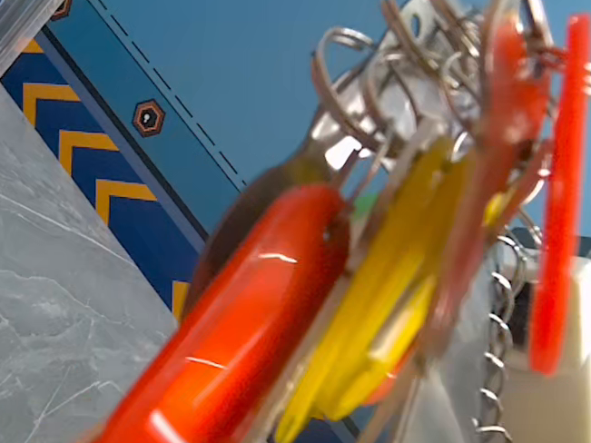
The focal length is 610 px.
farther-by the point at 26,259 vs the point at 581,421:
314 millimeters
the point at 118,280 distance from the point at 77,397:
198 millimeters
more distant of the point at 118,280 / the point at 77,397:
the point at 118,280
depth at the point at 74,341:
506 millimeters
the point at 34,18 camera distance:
765 millimeters
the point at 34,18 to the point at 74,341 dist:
464 millimeters
